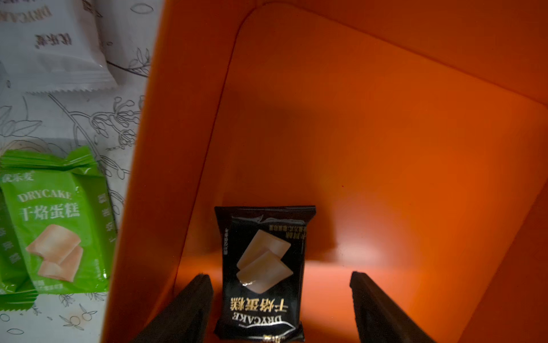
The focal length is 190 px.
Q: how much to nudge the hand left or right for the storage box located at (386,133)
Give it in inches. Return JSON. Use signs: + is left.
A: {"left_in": -2.3}
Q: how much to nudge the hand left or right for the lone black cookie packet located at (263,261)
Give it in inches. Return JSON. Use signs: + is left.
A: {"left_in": 0.3}
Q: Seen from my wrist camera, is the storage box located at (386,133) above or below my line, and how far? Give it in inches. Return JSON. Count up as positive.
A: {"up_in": 2.3}
